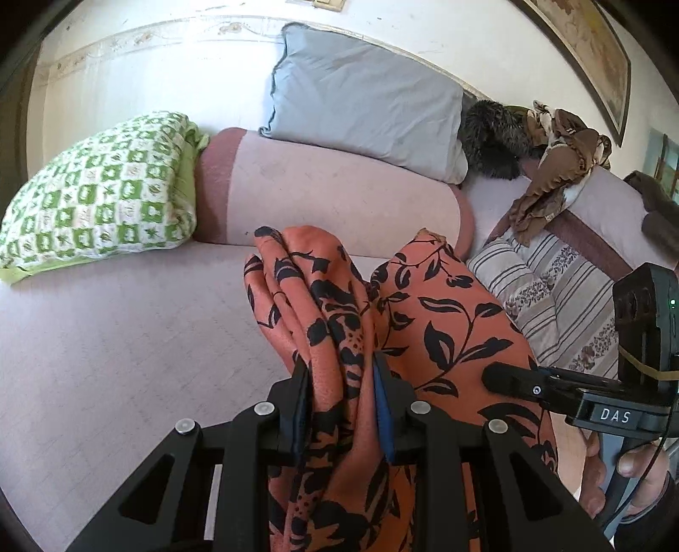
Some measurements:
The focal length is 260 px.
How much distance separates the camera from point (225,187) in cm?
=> 49.0
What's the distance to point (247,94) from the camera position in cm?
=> 57.0
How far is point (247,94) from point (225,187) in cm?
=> 36.7
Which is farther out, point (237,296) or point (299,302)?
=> point (237,296)
